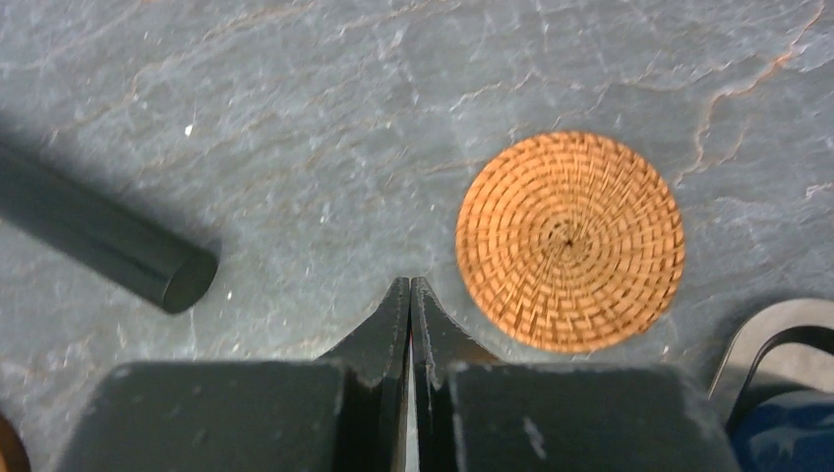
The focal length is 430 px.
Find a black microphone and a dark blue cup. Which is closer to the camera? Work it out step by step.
Black microphone: pixel (107, 241), depth ≈ 19.9 cm
Dark blue cup: pixel (787, 433), depth ≈ 16.3 cm
Compare the depths: 16.3 < 19.9
Closer: dark blue cup
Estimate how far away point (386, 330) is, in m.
0.095
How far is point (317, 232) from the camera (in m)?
0.223
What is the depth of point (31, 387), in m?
0.230
